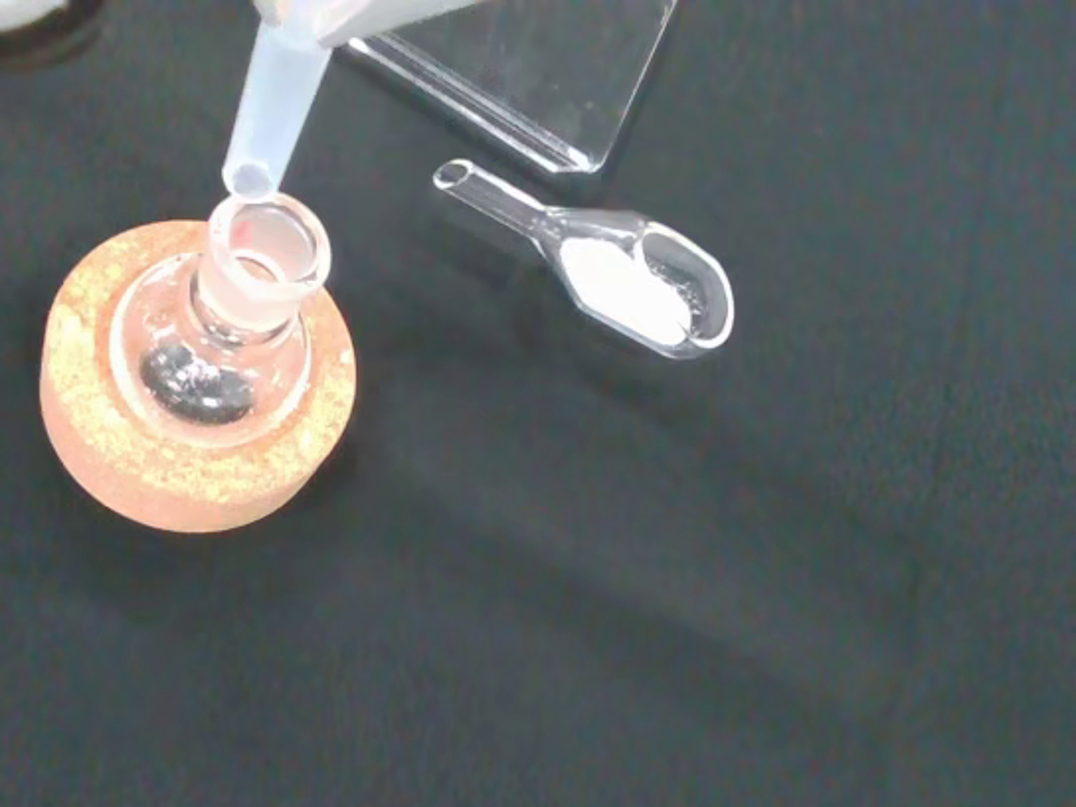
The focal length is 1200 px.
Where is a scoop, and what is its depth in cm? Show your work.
Pixel: (633, 275)
Edge pixels: (440, 169), (730, 327)
Size in pixels = √((730 - 440)² + (327 - 169)²) = 330 px
Actual size ≈ 10.7 cm
Distance = focal length · actual size / size in pixels = 1200 · 10.7 / 330 = 38.9 cm
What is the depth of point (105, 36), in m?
0.360
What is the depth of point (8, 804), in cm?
28.8
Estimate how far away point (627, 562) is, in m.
0.370
